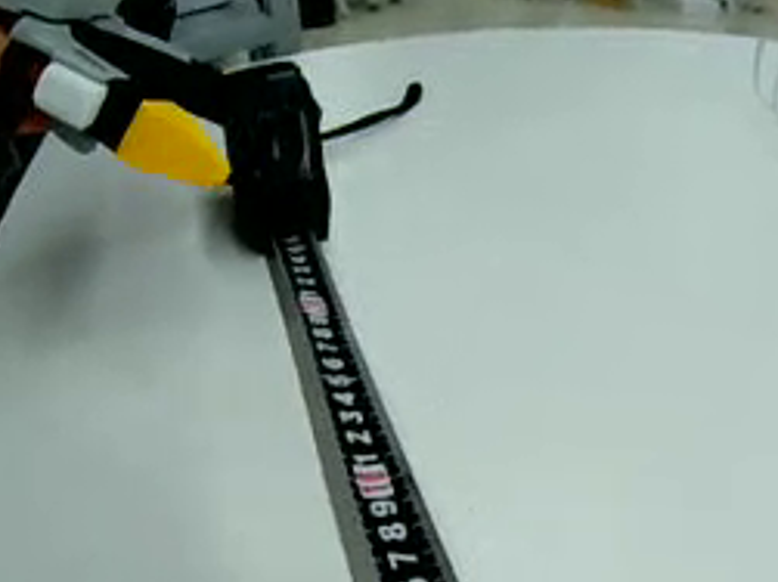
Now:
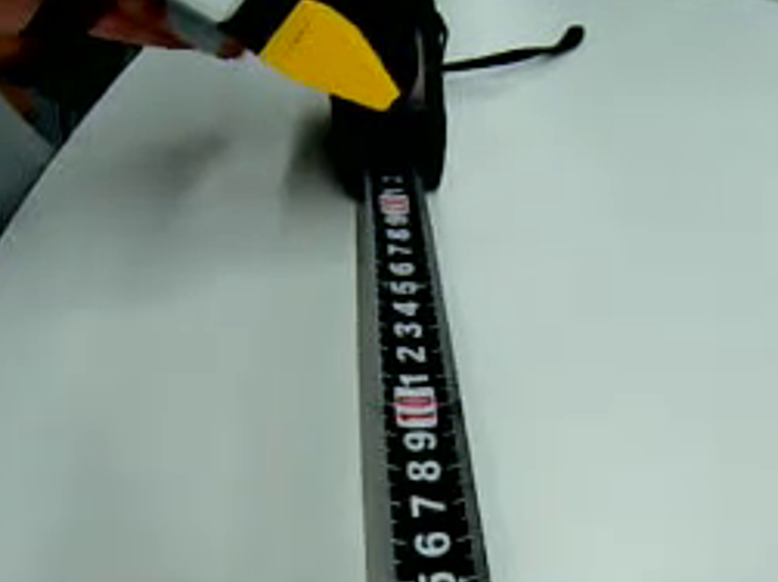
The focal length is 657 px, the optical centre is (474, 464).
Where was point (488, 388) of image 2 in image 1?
[405, 367]
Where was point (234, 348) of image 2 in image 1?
[199, 375]
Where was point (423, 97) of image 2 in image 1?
[308, 167]
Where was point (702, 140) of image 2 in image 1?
[535, 161]
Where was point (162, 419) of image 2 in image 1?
[153, 436]
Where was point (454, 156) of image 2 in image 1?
[336, 213]
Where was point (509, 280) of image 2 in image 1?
[403, 291]
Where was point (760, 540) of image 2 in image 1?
[633, 429]
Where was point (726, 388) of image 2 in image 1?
[584, 335]
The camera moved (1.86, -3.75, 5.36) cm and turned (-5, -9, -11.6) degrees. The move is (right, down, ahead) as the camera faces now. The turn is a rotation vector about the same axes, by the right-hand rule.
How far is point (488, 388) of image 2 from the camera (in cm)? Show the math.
Same point in image 1: (405, 367)
Lens distortion: small
Corrected for the turn = (405, 367) rotated by (5, 9, 11.6) degrees = (535, 306)
Disparity in y = 306 - 388 = -82 px
Pixels from centre = 306 - 464 = -158 px
Depth = (focal length * move down - pixels from centre * move ahead) / disparity = (657 * (-3.75) - (-158) * 5.36) / (-82) = (-2463.75 - (-846.88)) / (-82) = -1616.87 / (-82) = 19.7 cm
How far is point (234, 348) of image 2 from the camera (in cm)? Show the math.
Same point in image 1: (199, 375)
Lens distortion: too large to triangulate
Depth: about 20.3 cm
